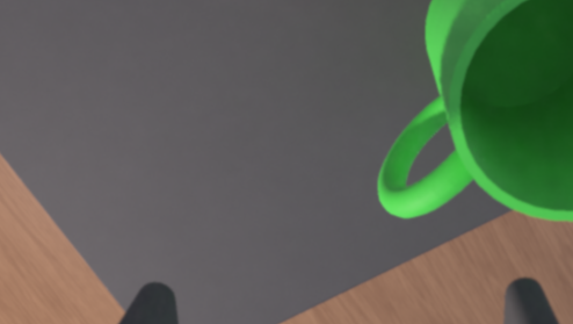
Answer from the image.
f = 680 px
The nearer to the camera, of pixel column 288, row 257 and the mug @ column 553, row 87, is the mug @ column 553, row 87.
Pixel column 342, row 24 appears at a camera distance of 10.9 in.
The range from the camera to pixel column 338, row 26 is 11.0 in.
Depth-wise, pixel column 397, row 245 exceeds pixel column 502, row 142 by 3.1 in.
